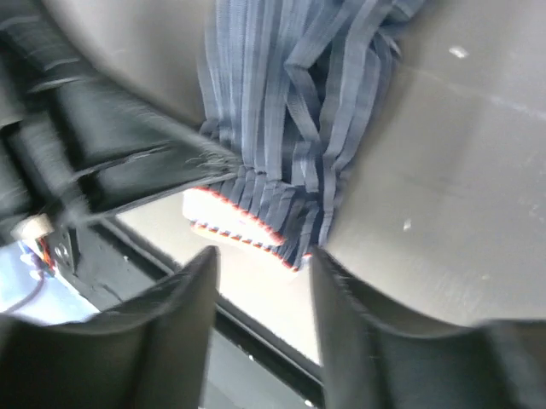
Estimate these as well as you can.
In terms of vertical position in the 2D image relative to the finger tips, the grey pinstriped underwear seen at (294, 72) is further up.
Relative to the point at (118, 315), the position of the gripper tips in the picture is higher.
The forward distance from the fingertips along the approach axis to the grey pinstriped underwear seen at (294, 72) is 5 cm.
